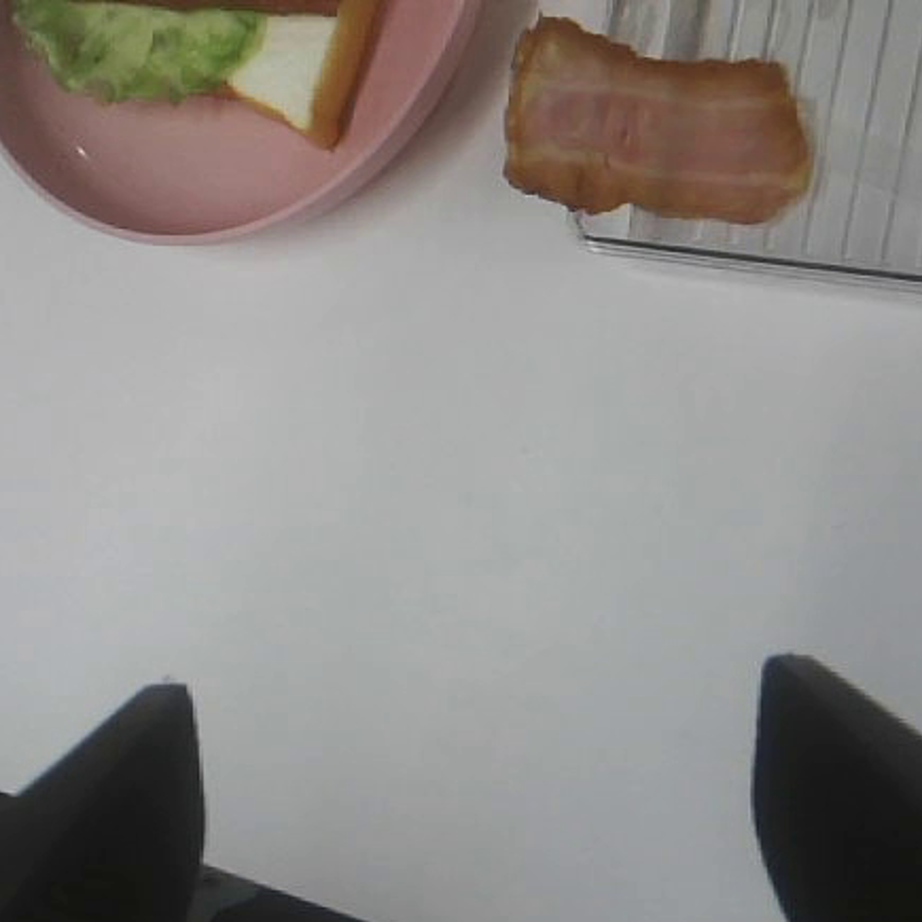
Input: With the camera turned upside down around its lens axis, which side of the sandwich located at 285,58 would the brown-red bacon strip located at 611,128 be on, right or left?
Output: left
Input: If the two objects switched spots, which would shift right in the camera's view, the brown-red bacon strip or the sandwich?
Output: the sandwich
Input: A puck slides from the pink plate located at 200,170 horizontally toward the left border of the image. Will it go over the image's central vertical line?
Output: no
